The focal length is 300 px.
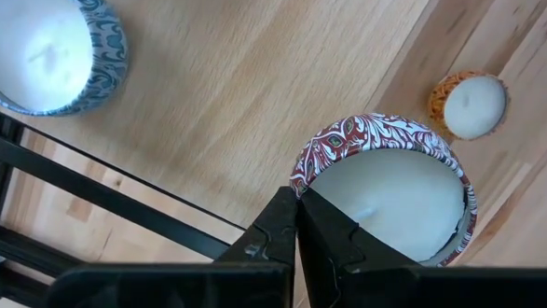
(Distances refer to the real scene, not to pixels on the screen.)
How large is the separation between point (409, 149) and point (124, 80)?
0.139m

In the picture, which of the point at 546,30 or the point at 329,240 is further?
the point at 546,30

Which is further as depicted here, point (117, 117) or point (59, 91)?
point (117, 117)

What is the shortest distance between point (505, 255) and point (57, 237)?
0.524m

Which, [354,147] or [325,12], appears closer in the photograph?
[354,147]

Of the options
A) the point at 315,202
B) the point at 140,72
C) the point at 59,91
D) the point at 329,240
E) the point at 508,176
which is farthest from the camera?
the point at 508,176

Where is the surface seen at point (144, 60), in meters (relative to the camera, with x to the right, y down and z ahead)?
(-0.065, -0.048, 0.151)

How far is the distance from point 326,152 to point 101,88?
0.101 m

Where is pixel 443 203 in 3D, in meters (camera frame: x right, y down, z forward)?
(0.065, 0.019, 0.115)

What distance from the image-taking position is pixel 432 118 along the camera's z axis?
0.287 meters

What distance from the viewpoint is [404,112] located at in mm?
306

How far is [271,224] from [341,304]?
0.024m

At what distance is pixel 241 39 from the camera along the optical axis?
14.9cm

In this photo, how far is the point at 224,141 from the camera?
6.41 inches

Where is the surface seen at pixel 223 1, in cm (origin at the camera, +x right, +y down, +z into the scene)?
(-2.4, -7.3, 14.4)

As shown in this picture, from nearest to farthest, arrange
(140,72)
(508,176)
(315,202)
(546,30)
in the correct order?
(315,202), (140,72), (546,30), (508,176)

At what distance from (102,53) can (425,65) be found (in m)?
0.280

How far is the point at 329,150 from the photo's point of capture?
10.0 centimetres

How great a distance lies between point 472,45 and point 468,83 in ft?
0.177

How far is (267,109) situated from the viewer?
0.519 ft

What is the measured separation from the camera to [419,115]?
30.6 cm

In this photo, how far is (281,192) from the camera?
0.100 metres

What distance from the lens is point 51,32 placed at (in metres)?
0.127
